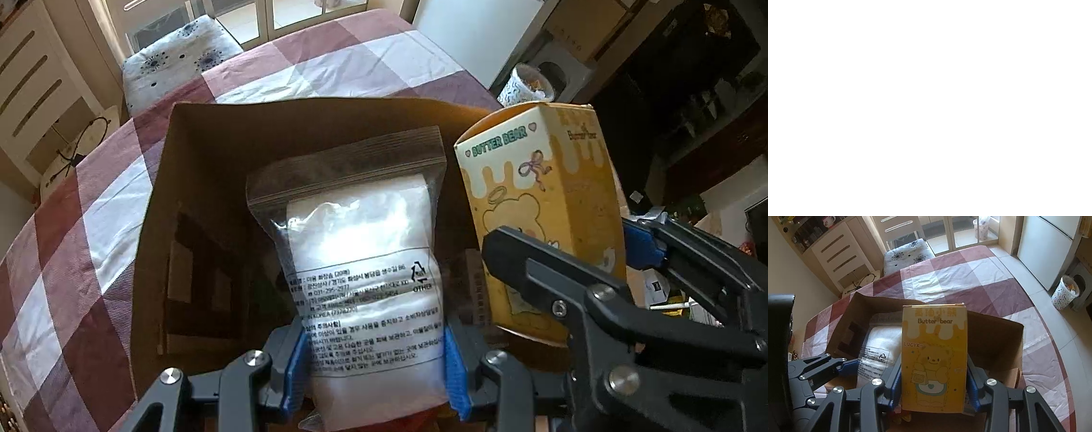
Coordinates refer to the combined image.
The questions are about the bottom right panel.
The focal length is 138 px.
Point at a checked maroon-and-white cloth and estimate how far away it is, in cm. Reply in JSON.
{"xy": [959, 282], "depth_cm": 36.3}
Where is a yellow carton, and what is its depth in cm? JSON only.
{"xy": [934, 356], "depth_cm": 9.1}
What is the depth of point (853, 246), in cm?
80.3
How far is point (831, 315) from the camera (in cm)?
42.6
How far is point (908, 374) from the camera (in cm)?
9.1
